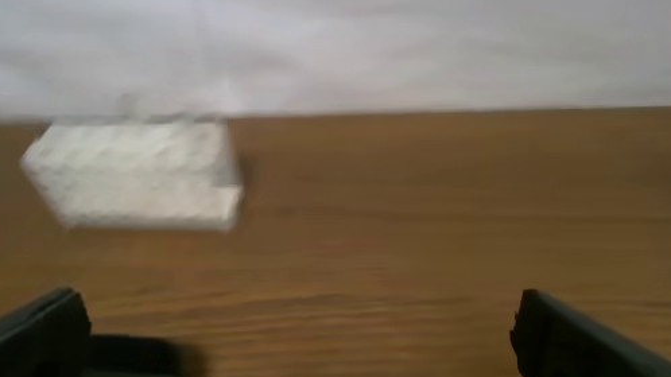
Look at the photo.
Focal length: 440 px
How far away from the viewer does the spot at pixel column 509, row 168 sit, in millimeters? Roughly 465mm from the viewpoint.
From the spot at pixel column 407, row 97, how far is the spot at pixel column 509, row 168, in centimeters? roughly 14.5cm
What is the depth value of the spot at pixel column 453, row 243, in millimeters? Roughly 400mm.
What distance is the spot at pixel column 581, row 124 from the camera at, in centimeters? Approximately 51.1cm.
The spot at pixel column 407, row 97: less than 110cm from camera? Yep
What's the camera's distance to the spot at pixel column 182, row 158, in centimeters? Looks like 36.4cm.
